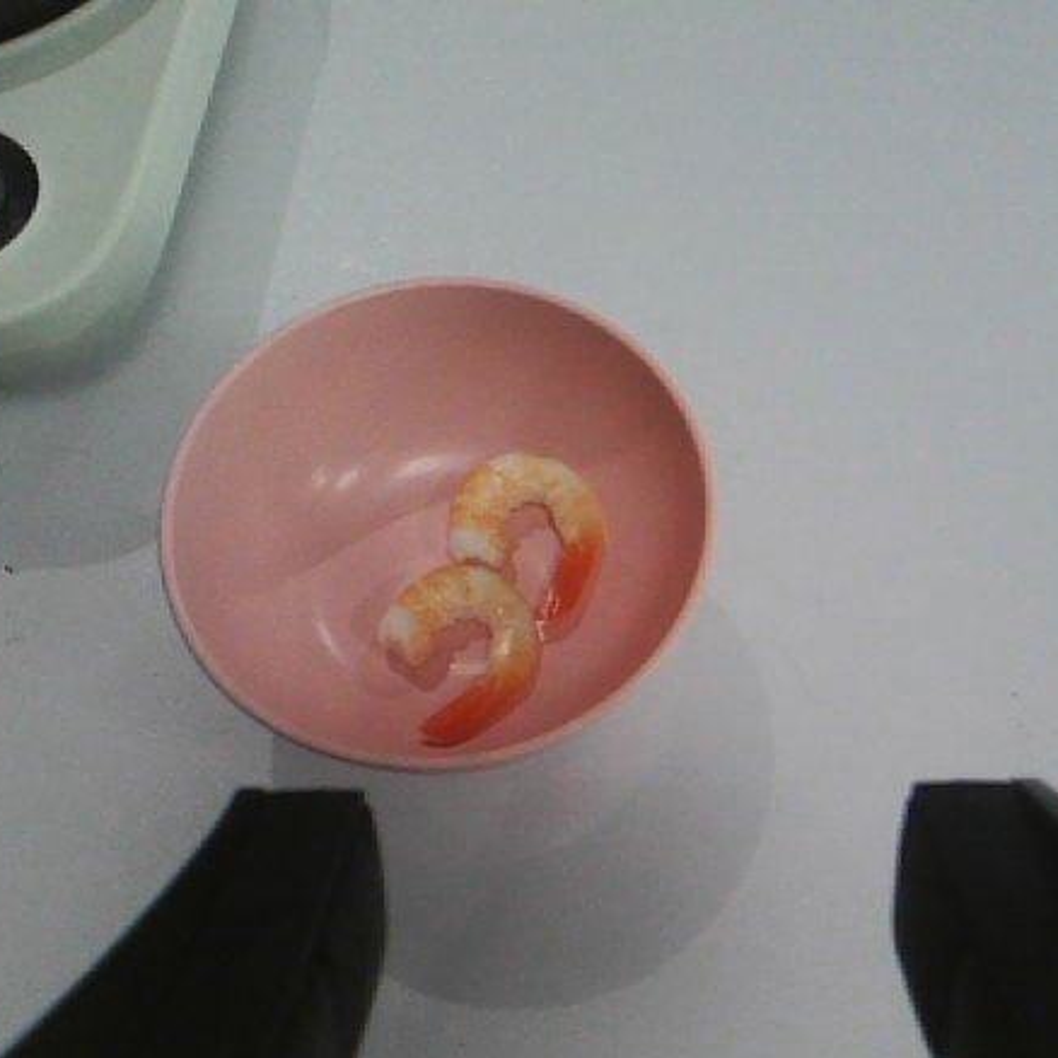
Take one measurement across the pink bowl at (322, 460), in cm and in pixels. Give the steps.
Physical span ≈ 13.2 cm
Edge pixels: (163, 524), (711, 524)
Span in pixels = 711 − 163 = 548 px
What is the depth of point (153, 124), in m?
0.340
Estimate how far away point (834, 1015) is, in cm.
30.0
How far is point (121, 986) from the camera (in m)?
0.087
